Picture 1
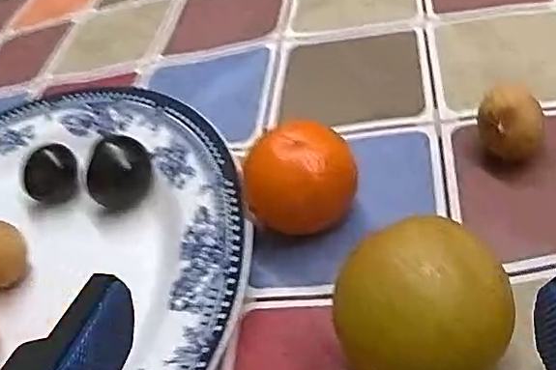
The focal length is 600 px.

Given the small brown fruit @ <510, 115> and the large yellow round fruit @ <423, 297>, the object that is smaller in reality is the small brown fruit.
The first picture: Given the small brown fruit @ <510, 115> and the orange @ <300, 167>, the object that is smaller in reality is the small brown fruit.
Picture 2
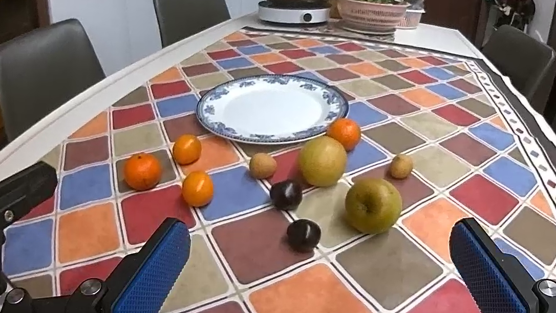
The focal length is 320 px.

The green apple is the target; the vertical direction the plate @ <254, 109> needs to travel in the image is down.
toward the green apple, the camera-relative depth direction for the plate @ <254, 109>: closer
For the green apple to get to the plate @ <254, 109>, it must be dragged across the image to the left.
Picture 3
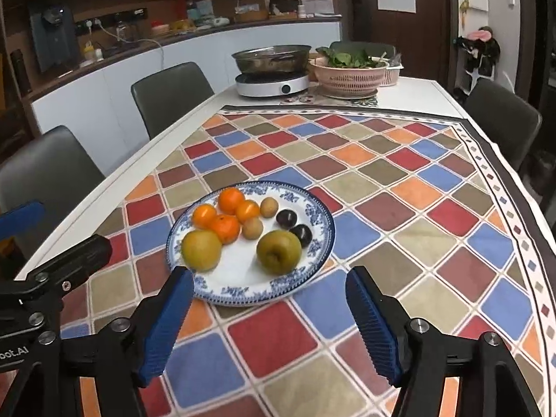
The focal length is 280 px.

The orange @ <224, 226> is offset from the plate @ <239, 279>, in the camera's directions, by 1 inch left, 2 inches up and 1 inch forward.
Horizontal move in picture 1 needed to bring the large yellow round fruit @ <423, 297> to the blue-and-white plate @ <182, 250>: left.
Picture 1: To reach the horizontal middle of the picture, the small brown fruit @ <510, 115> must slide left.
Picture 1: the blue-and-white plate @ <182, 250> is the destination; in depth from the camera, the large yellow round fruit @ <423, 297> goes farther
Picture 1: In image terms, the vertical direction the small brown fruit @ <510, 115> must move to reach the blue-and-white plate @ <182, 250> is down.
